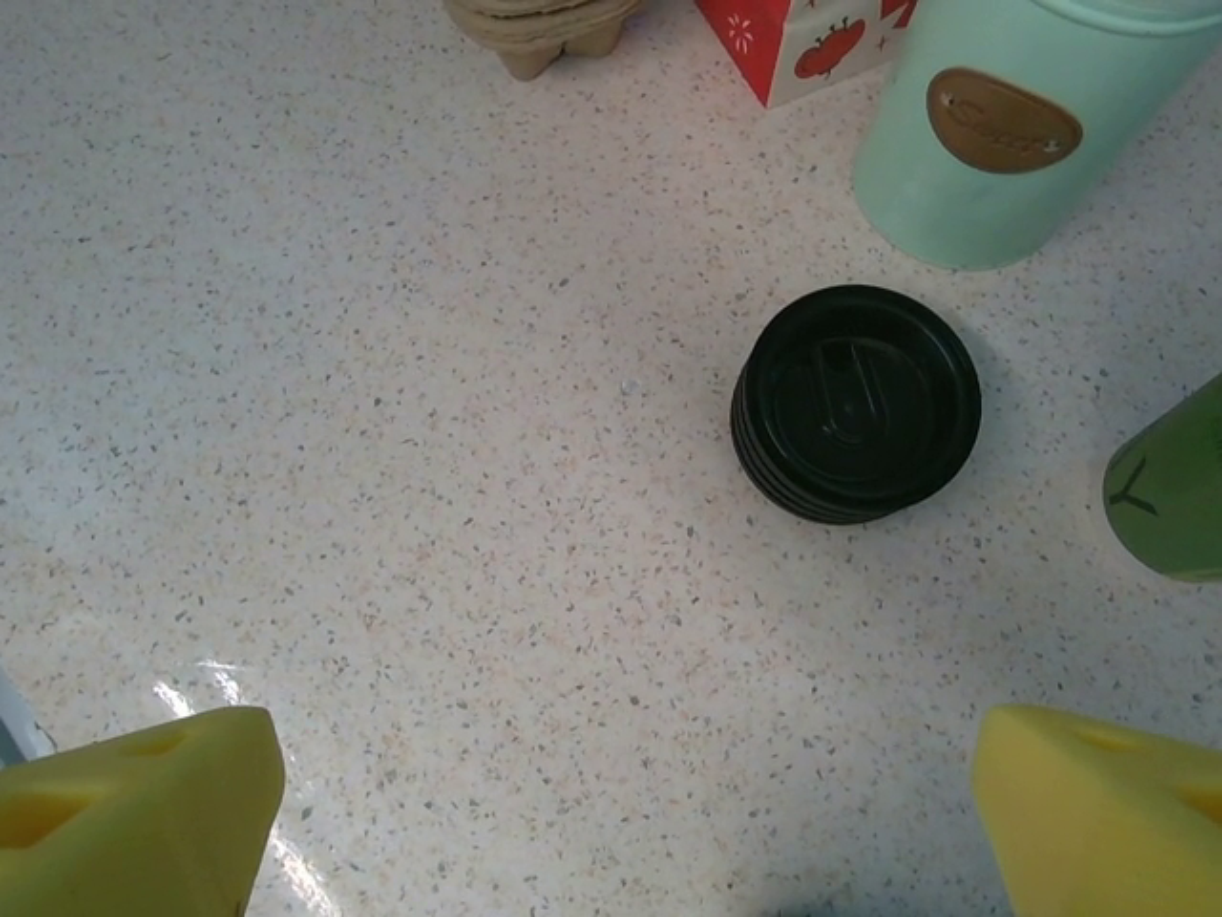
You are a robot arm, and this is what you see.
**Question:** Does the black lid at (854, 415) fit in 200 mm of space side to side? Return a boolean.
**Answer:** True

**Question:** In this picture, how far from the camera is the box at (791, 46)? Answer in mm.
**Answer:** 355 mm

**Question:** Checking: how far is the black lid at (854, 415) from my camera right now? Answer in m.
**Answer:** 0.297 m

